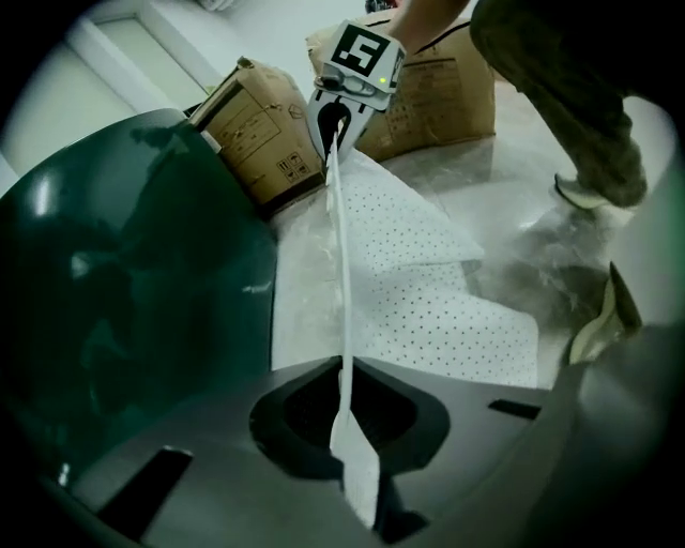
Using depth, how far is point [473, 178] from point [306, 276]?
23.3 inches.
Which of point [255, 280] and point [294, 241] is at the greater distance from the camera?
Point [294, 241].
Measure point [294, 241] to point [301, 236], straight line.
1.2 inches.
